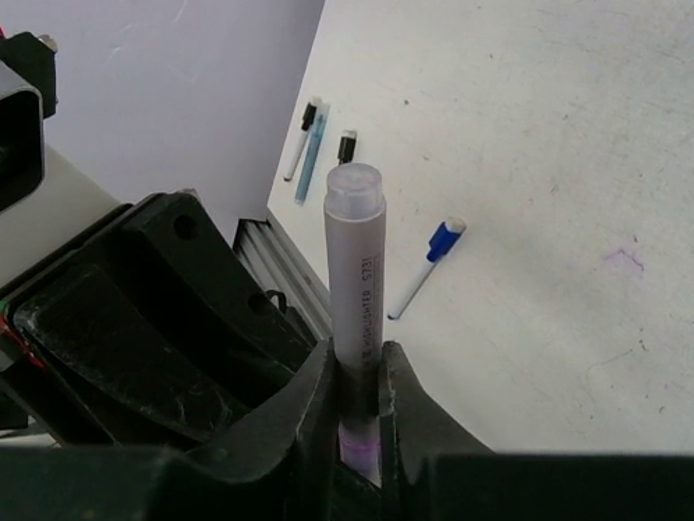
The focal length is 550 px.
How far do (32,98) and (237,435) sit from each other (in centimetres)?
10.5

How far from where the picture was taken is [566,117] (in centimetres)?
33.5

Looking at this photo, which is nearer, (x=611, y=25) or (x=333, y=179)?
(x=333, y=179)

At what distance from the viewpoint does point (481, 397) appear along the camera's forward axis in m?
0.369

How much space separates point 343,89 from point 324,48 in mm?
93

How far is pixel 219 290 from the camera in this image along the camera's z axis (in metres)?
0.167

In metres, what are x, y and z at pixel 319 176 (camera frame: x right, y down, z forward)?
(-0.030, -0.095, 0.632)

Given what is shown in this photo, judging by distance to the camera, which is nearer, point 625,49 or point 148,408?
point 148,408

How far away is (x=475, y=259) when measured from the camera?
39.1 centimetres

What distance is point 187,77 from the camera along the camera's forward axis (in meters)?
0.714

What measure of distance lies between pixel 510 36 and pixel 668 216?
0.612ft

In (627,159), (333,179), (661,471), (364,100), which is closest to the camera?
(661,471)

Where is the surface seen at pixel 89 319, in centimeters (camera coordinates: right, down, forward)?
(-6.6, 1.5, 14.3)

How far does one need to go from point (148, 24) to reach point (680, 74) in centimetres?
59.6

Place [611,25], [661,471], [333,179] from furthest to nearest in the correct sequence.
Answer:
[611,25]
[333,179]
[661,471]

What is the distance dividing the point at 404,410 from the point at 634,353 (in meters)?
0.231

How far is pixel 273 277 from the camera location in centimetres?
72.5

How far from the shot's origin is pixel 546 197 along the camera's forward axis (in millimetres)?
341

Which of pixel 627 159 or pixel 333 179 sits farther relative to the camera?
pixel 627 159

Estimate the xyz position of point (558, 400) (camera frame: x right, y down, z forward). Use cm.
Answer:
(12.6, 8.4, 31.3)

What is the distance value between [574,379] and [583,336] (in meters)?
0.026

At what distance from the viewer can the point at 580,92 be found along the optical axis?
12.94 inches

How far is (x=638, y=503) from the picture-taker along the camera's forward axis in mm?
31
